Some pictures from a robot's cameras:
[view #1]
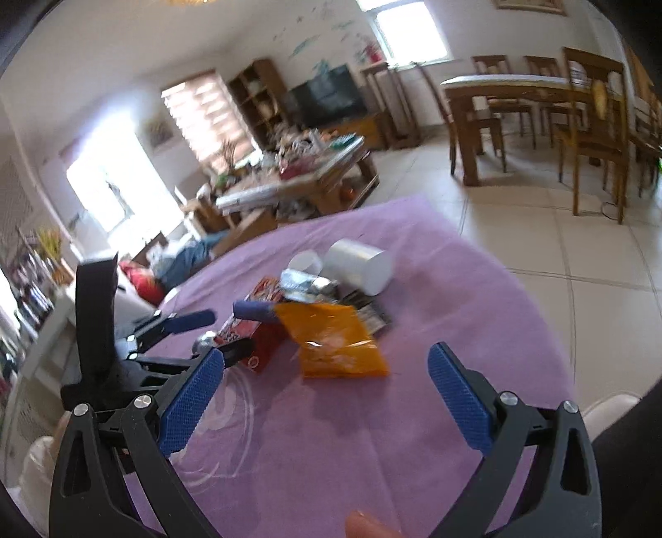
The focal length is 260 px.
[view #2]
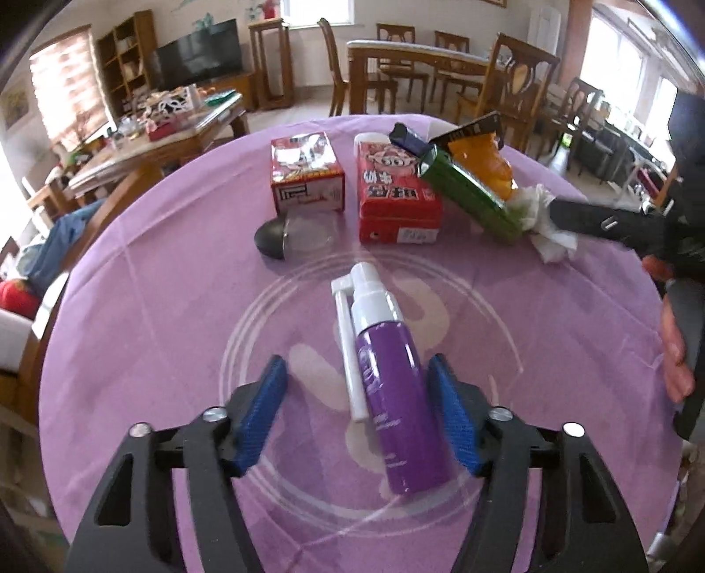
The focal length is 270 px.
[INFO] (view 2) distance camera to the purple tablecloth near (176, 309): 6.6 in.
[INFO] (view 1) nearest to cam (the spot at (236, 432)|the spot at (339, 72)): The spot at (236, 432).
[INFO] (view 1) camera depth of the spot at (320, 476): 4.5 in.
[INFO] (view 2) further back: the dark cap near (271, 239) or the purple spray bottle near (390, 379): The dark cap.
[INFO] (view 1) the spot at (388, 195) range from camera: 78.2 in.
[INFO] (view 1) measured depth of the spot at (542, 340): 4.3 in.
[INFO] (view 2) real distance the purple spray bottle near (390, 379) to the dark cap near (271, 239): 4.9 in.
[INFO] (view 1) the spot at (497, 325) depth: 5.3 in.
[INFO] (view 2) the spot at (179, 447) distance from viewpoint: 2.5 in.
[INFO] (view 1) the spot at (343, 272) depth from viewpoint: 8.1 in.
